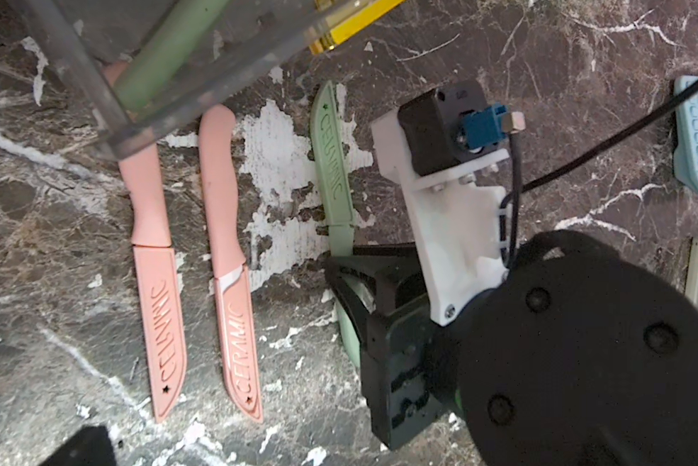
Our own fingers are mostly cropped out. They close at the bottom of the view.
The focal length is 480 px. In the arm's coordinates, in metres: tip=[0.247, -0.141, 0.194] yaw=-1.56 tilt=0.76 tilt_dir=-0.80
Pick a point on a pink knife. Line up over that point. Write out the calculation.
Pink knife: pixel (215, 129)
Spot straight below the gripper: (145, 297)
Gap right in the picture ≈ 0.034 m
Gap up in the picture ≈ 0.082 m
Picture right, in the arm's axes = (cos(yaw), sin(yaw)) = (cos(-1.56), sin(-1.56)) = (0.011, -1.000)
Picture up, in the arm's axes = (-sin(yaw), cos(yaw)) = (1.000, 0.011)
Move = gap right × picture right + gap up × picture up = 0.034 × (0.011, -1.000) + 0.082 × (1.000, 0.011) = (0.082, -0.033) m
Target = tip + move = (0.247, -0.141) + (0.082, -0.033) = (0.329, -0.174) m
Distance to move = √(0.082² + (-0.033)²) = 0.088 m
Lined up already (within 0.02 m)? 0.088 ≥ 0.02, so no
